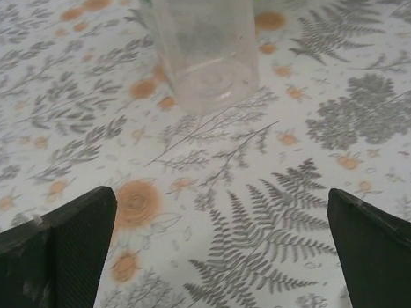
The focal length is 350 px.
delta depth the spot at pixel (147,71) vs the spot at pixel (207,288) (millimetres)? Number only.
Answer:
145
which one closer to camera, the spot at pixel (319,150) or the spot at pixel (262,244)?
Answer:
spot at pixel (262,244)
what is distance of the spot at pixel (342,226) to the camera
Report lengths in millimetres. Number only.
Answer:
128
